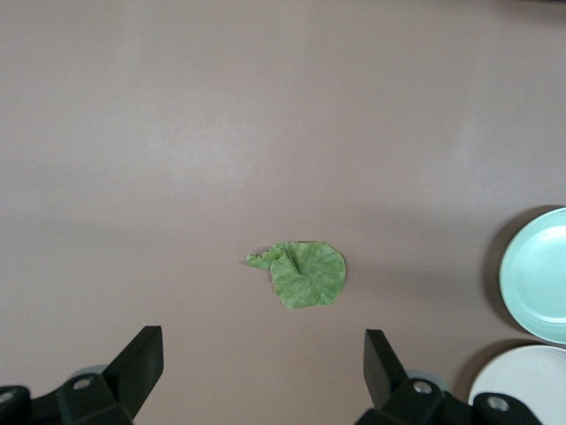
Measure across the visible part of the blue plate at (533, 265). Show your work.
Actual size ≈ 16.3 cm
Edges: (532, 220), (532, 333)
Size in the image = 333 − 220 = 113 px
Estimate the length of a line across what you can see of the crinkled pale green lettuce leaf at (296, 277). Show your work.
Actual size ≈ 10.2 cm
Edges: (294, 241), (299, 306)
Size in the image = √((299 − 294)² + (306 − 241)²) = 65 px
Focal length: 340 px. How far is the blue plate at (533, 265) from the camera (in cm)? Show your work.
Distance = focal length × actual size ÷ size in the image = 340 × 16.3 ÷ 113 = 49.0 cm
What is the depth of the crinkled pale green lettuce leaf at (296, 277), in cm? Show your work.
Distance = focal length × actual size ÷ size in the image = 340 × 10.2 ÷ 65 = 53.4 cm
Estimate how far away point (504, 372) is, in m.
0.514
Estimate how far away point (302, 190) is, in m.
0.517
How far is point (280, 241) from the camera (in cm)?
52.6
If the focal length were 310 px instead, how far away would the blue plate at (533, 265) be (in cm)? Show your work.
Distance = focal length × actual size ÷ size in the image = 310 × 16.3 ÷ 113 = 44.7 cm
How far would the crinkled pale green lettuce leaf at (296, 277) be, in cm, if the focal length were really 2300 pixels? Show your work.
Distance = focal length × actual size ÷ size in the image = 2300 × 10.2 ÷ 65 = 360.9 cm
